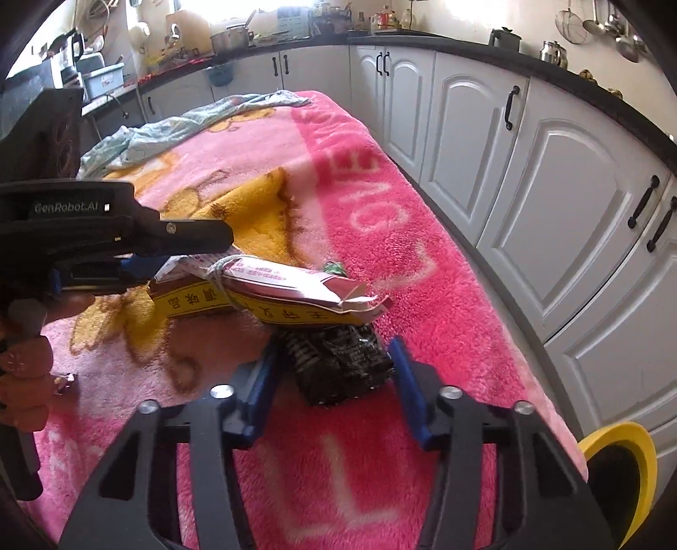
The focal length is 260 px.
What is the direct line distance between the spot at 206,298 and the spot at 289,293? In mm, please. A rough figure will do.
approximately 59mm
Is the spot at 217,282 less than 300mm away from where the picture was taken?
yes
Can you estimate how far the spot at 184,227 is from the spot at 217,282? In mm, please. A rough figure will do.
approximately 33mm
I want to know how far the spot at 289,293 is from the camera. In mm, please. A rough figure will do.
approximately 93mm
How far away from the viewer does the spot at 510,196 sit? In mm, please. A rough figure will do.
approximately 568mm
